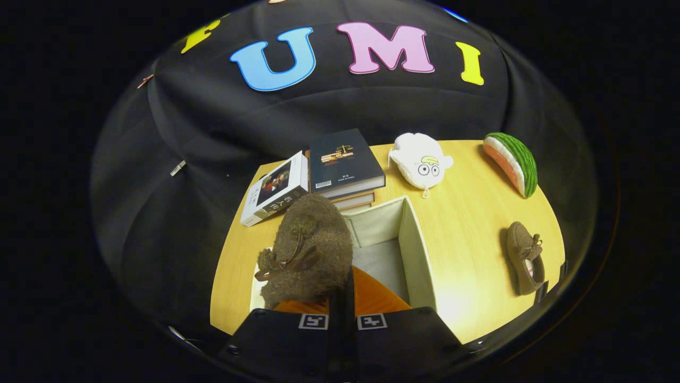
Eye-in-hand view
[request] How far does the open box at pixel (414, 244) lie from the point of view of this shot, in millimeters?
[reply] 243 mm
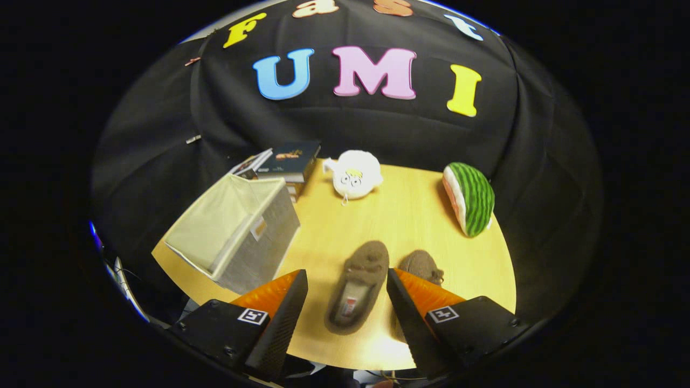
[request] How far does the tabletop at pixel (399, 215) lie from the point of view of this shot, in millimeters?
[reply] 487 mm
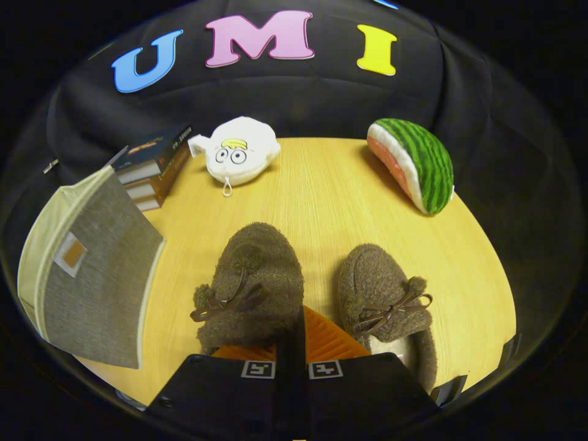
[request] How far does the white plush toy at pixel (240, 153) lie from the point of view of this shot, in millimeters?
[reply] 346 mm
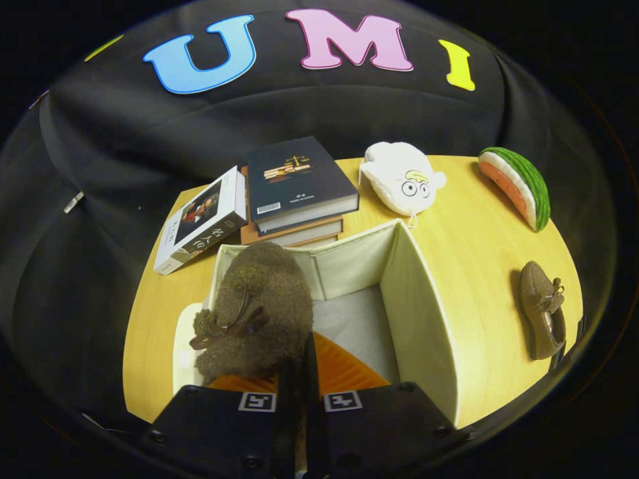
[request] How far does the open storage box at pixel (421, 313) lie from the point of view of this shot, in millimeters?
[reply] 181 mm
